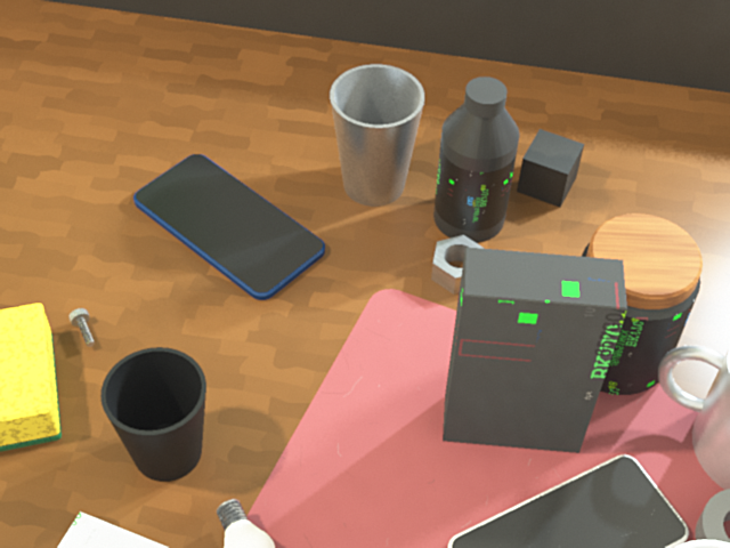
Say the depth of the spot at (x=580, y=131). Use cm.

It's roughly 97.5 centimetres from the lens.

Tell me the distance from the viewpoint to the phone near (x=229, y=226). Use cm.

Close to 88.4 centimetres.

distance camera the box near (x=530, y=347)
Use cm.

About 67.7 centimetres.

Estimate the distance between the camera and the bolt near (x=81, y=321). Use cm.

Depth: 81.9 centimetres.

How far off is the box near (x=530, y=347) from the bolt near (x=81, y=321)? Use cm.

Best guess: 34.3 centimetres.

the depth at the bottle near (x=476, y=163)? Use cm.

Depth: 82.0 centimetres.

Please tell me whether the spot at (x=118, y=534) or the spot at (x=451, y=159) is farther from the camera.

The spot at (x=451, y=159) is the farther one.

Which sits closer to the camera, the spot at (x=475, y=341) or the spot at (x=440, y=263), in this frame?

The spot at (x=475, y=341).

